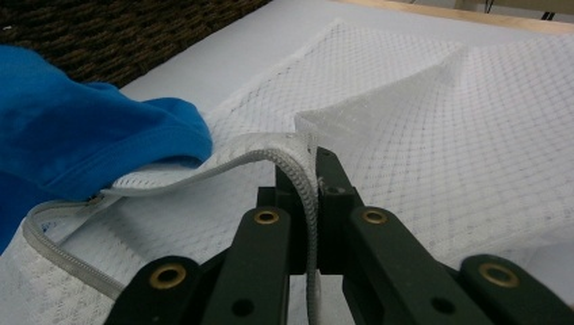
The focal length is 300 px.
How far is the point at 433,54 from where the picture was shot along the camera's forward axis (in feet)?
0.87

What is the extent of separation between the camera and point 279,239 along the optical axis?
2.58 inches

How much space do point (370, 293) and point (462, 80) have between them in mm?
231

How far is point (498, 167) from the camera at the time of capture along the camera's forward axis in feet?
0.56

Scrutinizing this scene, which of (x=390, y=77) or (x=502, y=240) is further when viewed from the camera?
(x=390, y=77)

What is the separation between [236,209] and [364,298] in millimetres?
111

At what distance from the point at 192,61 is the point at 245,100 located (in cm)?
10.0

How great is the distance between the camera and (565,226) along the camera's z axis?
0.14 metres

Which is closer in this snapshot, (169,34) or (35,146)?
(35,146)

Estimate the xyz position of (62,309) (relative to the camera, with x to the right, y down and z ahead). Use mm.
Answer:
(-91, 60, 119)

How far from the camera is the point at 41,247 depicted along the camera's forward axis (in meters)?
0.14

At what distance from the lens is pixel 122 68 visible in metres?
0.27

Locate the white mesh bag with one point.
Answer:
[432,107]

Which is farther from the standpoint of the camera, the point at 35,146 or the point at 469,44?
the point at 469,44

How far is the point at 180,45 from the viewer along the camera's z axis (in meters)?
0.31

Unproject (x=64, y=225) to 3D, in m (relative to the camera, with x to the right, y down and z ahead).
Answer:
(-0.125, 0.036, 0.165)

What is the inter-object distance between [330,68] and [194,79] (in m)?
0.13

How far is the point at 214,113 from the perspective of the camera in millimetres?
234
